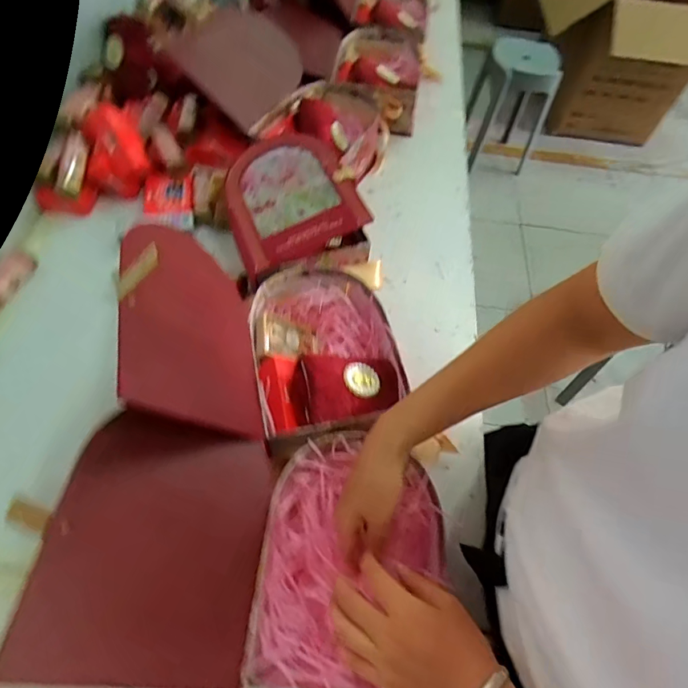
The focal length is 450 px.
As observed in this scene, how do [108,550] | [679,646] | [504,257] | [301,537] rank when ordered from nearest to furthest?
[679,646], [108,550], [301,537], [504,257]

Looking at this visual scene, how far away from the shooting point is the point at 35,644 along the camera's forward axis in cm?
30.3

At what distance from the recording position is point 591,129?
212.8cm

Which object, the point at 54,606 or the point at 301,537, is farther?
the point at 301,537

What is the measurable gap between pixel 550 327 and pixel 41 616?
42.1 cm

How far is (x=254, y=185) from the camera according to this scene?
65.0 centimetres

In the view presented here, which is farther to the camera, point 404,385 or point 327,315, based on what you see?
point 327,315

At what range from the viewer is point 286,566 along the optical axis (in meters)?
0.432

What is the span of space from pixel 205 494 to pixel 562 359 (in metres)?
0.331

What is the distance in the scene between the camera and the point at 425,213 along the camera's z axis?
2.559 ft

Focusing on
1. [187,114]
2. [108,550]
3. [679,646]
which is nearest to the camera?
[679,646]

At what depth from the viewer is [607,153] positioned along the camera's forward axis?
2.108 m

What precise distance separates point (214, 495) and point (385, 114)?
0.728 metres

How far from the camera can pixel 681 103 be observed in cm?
213.4

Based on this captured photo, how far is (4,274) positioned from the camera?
2.053 feet

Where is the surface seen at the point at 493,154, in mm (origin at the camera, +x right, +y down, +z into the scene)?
(684, -870, 2073)

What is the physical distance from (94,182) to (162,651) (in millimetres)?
668

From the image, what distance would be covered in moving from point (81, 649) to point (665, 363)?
0.425m

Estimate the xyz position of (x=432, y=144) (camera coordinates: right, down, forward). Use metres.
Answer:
(0.177, -0.399, 0.903)

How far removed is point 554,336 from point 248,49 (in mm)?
893

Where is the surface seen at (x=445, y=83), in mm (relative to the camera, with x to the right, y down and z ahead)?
(230, -588, 1020)

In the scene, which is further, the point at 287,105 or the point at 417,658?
the point at 287,105

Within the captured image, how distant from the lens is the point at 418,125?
91.5cm
